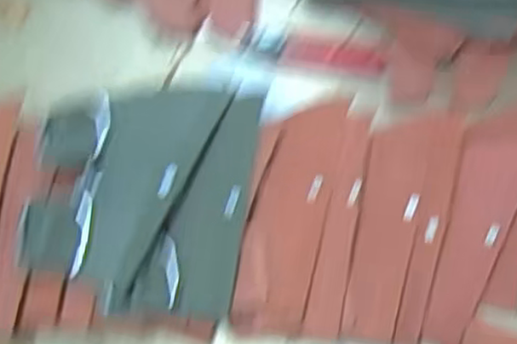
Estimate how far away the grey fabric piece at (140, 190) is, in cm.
41.7
